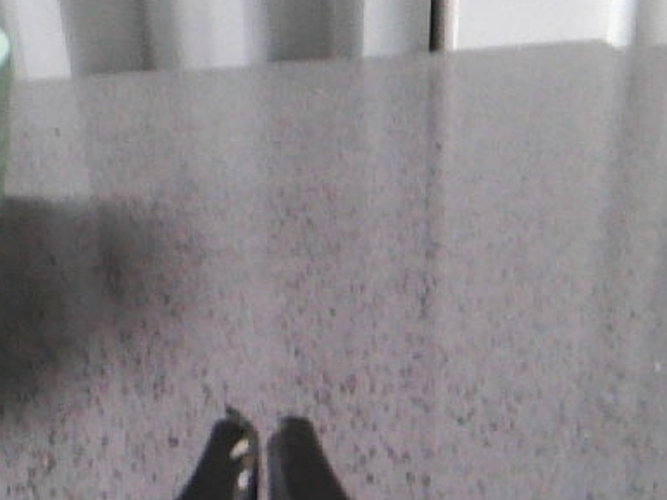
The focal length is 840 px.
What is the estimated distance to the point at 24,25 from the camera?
609 millimetres

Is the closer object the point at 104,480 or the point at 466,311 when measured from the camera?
the point at 104,480

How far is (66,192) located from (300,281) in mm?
156

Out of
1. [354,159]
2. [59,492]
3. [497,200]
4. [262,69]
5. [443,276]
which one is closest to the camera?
[59,492]

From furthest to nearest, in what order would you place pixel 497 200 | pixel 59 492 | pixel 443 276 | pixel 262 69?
pixel 262 69 → pixel 497 200 → pixel 443 276 → pixel 59 492

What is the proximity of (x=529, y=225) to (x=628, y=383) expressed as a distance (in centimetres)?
11.4

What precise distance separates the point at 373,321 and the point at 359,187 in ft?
0.407

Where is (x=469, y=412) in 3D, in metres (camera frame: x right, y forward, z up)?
(0.040, 0.252, -0.048)

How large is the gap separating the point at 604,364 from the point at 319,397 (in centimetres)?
9.0

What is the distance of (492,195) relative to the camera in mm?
397

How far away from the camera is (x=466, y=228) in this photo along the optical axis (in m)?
0.365

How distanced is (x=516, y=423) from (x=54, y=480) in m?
0.131

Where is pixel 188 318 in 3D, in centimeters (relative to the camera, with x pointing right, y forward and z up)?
(-5.2, 30.2, -2.5)

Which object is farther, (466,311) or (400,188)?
(400,188)

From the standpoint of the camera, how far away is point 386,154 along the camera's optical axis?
17.72 inches

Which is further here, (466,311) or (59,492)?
(466,311)

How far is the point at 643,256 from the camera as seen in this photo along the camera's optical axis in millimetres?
339

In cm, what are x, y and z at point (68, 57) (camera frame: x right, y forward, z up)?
(-19.7, 61.5, 14.3)

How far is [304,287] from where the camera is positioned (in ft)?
1.053

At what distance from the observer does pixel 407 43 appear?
2.083 feet

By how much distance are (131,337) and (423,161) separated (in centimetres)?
20.3

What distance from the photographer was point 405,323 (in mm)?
297

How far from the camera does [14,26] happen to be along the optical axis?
611 millimetres
